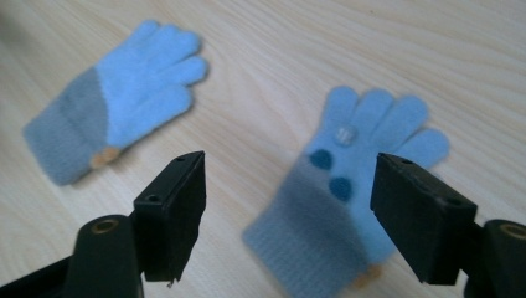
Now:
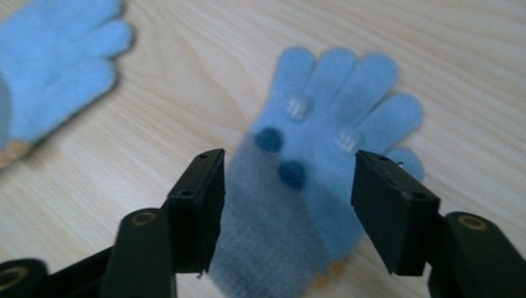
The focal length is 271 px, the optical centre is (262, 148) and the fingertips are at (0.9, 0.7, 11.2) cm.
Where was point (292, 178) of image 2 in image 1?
[341, 191]
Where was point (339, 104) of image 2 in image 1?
[379, 134]
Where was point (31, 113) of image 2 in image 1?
[123, 126]
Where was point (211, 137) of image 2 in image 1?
[268, 155]
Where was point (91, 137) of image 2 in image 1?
[167, 148]
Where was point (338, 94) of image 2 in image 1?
[378, 126]
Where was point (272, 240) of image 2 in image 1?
[321, 243]
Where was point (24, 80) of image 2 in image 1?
[119, 99]
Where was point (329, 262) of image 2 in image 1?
[370, 265]
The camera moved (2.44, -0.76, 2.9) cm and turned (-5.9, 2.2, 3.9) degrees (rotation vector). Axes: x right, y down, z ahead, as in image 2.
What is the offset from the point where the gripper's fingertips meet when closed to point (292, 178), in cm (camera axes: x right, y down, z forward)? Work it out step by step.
Match in image 1: (341, 191)
Lens distortion: small
With the camera's turn undone = (341, 191) rotated by (5.9, -2.2, -3.9) degrees = (331, 157)
Shift in x = 331 - 292 = 39 px
Pixels from centre = 331 - 262 = 69 px
Depth = (focal length · move right - pixels from centre · move ahead) / shift = (271 · 2.44 - 69 · 2.9) / 39 = (661.24 - 200.1) / 39 = 461.14 / 39 = 11.8 cm
Right of the camera = (x - centre x) · depth / focal length = (292 - 262) · 11.8 / 271 = 1.3 cm
Down from the camera = (y - centre y) · depth / focal length = (178 - 148) · 11.8 / 271 = 1.3 cm
From the fingertips = (right, down, depth) - fingertips = (1.3, 1.3, 11.8) - (0.9, 0.7, 11.2) = (0.4, 0.6, 0.6) cm
Is that point where the fingertips would close? yes
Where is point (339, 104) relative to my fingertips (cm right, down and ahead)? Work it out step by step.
Match in image 1: (379, 134)
Lens distortion: small
With the camera's turn undone = (379, 134) rotated by (5.9, -2.2, -3.9) degrees = (366, 99)
Shift in x = 366 - 339 = 27 px
Pixels from centre = 366 - 262 = 104 px
Depth = (focal length · move right - pixels from centre · move ahead) / shift = (271 · 2.44 - 104 · 2.9) / 27 = (661.24 - 301.6) / 27 = 359.64 / 27 = 13.3 cm
Right of the camera = (x - centre x) · depth / focal length = (339 - 262) · 13.3 / 271 = 3.8 cm
Down from the camera = (y - centre y) · depth / focal length = (104 - 148) · 13.3 / 271 = -2.2 cm
From the fingertips = (right, down, depth) - fingertips = (3.8, -2.2, 13.3) - (0.9, 0.7, 11.2) = (2.9, -2.9, 2.1) cm
Is that point where the fingertips would close? no
